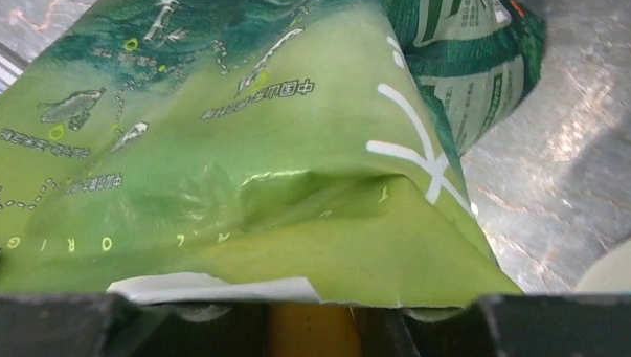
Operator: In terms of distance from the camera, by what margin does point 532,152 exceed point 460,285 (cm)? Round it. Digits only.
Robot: 18
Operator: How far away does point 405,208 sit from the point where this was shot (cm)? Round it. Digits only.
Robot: 9
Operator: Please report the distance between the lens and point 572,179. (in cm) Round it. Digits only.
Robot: 25
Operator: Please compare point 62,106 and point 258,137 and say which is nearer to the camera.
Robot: point 258,137
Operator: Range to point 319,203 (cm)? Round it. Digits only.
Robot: 9
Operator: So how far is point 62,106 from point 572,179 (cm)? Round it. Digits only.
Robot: 25
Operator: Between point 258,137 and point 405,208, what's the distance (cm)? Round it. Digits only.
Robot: 4
